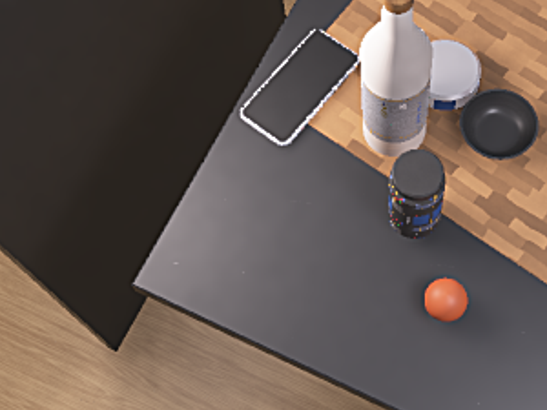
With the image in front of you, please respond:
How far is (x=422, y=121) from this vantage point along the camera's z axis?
3.647 ft

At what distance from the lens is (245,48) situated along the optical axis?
179.8 centimetres

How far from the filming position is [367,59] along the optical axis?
1000mm

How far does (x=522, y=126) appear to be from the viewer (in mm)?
1159

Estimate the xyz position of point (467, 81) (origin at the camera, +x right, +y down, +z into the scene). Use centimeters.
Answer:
(23.2, -14.8, 115.9)

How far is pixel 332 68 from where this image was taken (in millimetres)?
1213

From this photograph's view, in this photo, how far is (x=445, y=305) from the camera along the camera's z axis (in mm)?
1057

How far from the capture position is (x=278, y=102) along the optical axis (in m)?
1.203

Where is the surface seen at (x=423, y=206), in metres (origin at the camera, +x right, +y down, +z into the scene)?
(0.158, 0.002, 1.032)

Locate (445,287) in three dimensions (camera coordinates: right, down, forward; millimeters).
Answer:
(186, 88, 1063)

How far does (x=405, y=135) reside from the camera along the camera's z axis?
1.118 meters

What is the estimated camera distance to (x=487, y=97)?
1164mm
